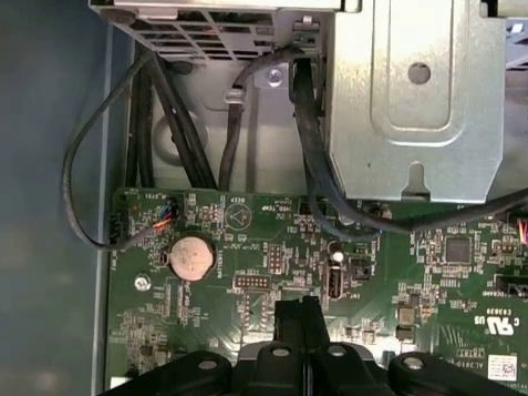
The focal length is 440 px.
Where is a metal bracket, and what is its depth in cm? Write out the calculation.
Location: (416, 75)
Endpoints: (332, 48), (502, 53)
Size in the image = sqrt((502 - 332)^2 + (53 - 48)^2) = 170 px
Physical size ≈ 4.8 cm
Depth = focal length * physical size / size in the image = 440 * 4.8 / 170 = 12.4 cm
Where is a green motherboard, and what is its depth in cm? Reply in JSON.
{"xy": [464, 293], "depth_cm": 20.1}
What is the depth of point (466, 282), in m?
0.201
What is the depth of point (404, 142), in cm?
12.3
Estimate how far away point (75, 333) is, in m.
0.182
